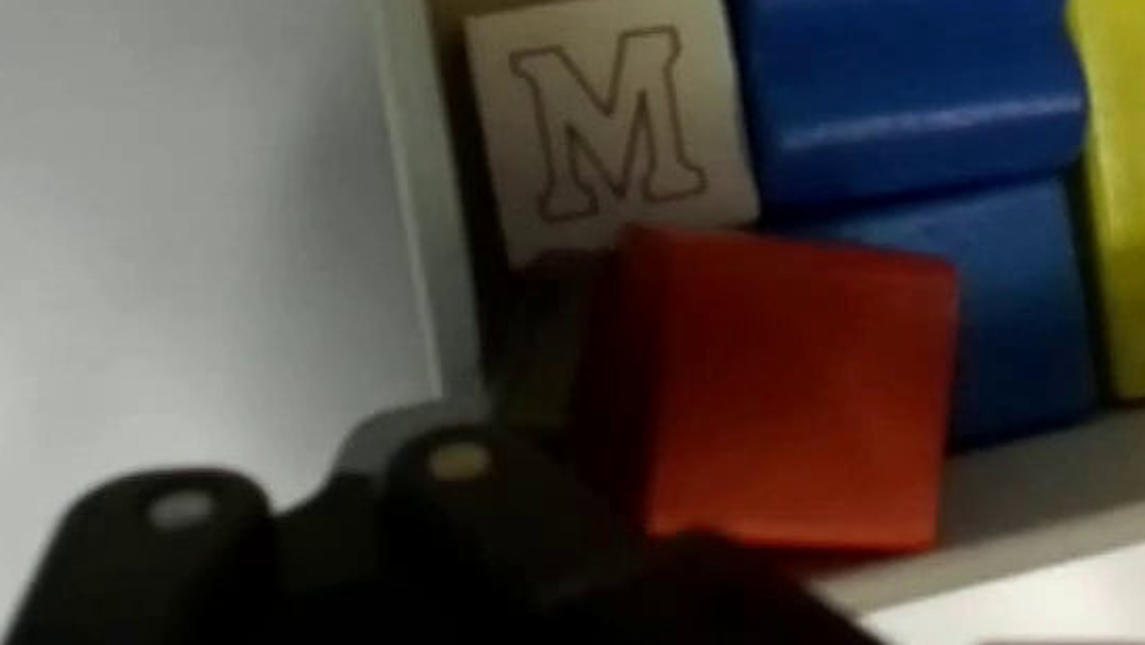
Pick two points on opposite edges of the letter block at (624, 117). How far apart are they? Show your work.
Physical size: about 3.1 cm
Endpoints: (481, 144), (737, 97)
Size in the image = sqrt((737 - 481)^2 + (144 - 97)^2) = 260 px
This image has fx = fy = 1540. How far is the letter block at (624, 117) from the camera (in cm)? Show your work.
Depth = focal length * physical size / size in the image = 1540 * 3.1 / 260 = 18.4 cm
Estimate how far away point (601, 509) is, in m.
0.108
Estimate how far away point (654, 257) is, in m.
0.162
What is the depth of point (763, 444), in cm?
15.9
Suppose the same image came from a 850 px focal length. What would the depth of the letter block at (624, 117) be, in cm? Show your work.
Depth = focal length * physical size / size in the image = 850 * 3.1 / 260 = 10.1 cm
